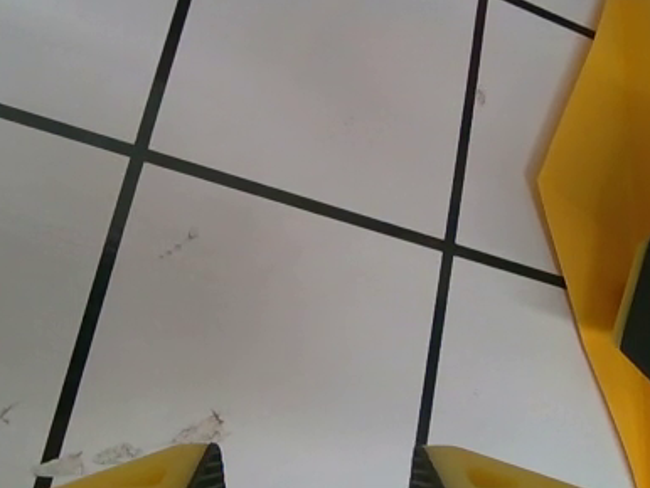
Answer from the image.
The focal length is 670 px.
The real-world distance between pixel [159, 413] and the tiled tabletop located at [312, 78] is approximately 11.0 centimeters.
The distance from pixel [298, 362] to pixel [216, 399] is 2.5 centimeters.
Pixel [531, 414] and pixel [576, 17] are 15.0 centimeters apart.
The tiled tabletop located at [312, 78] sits 20.9 centimeters from the camera.
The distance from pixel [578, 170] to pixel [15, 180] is 18.4 centimeters.
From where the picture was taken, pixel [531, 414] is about 21.2 centimeters away.
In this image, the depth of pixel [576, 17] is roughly 25.5 centimeters.
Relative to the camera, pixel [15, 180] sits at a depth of 17.2 centimeters.
